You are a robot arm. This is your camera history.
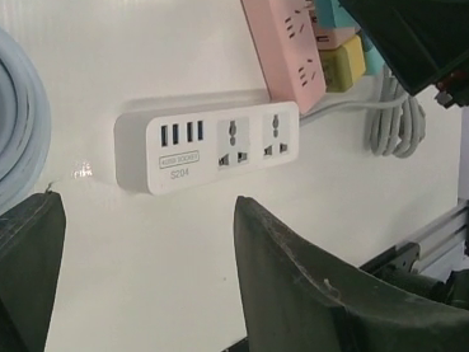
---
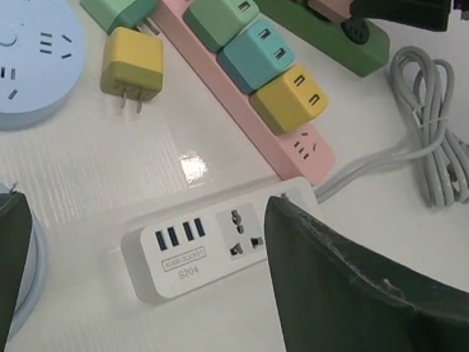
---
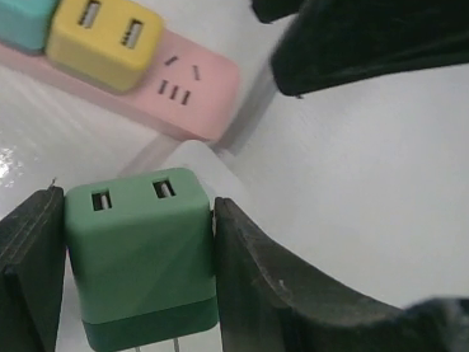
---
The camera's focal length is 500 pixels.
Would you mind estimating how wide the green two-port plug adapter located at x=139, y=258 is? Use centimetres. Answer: The span of the green two-port plug adapter located at x=139, y=258 from edge to edge is 3.8 centimetres.
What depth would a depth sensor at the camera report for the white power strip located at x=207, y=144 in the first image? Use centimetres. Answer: The camera sees the white power strip located at x=207, y=144 in the first image at a depth of 32.7 centimetres.
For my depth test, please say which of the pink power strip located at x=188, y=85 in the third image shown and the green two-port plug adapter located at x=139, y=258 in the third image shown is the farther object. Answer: Of the two, the pink power strip located at x=188, y=85 in the third image shown and the green two-port plug adapter located at x=139, y=258 in the third image shown, the farther is the pink power strip.
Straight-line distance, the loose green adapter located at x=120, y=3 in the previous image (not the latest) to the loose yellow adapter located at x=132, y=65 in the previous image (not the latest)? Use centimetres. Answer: The direct distance between the loose green adapter located at x=120, y=3 in the previous image (not the latest) and the loose yellow adapter located at x=132, y=65 in the previous image (not the latest) works out to 5.3 centimetres.
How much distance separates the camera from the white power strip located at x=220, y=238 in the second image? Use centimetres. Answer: The distance between the camera and the white power strip located at x=220, y=238 in the second image comes out to 34.3 centimetres.
